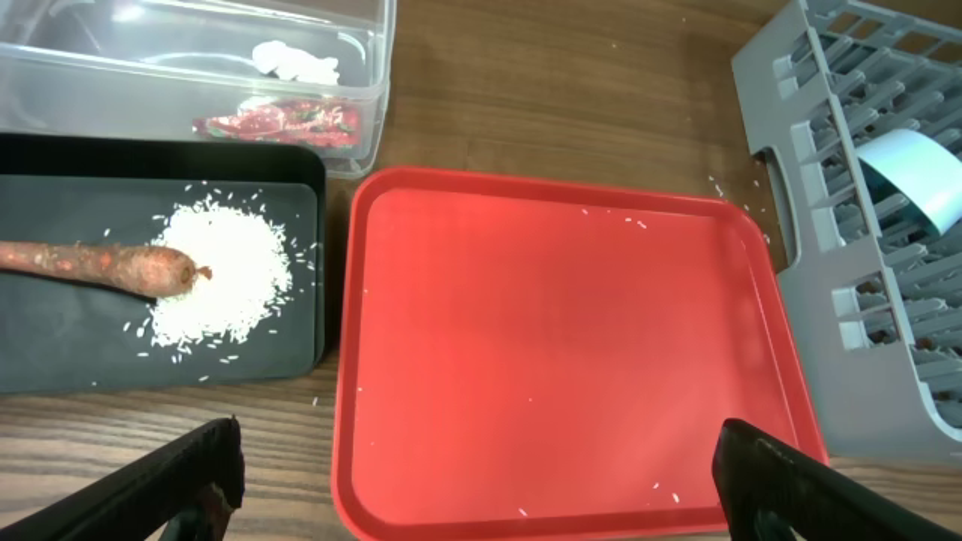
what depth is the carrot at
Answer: Around 13.0in.
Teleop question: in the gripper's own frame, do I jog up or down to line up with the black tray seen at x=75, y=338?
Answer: Down.
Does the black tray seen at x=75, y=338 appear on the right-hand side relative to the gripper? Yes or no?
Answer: No.
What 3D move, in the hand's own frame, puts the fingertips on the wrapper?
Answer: 6.1in to the left, then 0.5in up, then 12.3in forward.
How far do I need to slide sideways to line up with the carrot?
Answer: 10.1in to the left.
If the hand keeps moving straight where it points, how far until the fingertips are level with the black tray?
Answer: Around 8.2in.
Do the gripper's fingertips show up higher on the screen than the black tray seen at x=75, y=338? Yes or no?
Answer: No.
